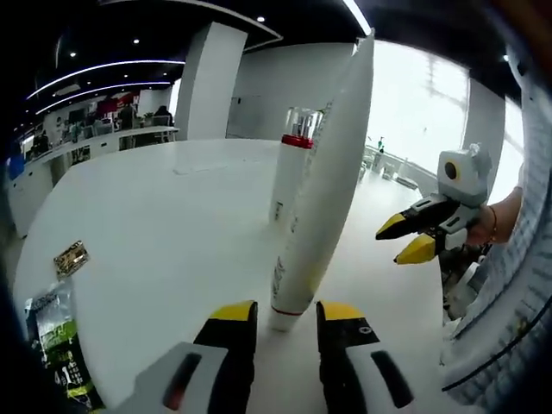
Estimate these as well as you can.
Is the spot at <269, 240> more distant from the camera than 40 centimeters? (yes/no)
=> no
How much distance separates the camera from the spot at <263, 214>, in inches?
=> It's 11.2 inches away.
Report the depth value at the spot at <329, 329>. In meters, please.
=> Roughly 0.073 meters.
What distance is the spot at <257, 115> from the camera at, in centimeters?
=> Close to 277.0 centimeters.
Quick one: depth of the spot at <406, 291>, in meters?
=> It's 0.180 meters away.
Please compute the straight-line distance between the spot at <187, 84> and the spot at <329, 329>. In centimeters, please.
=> Around 310.7 centimeters, point to point.
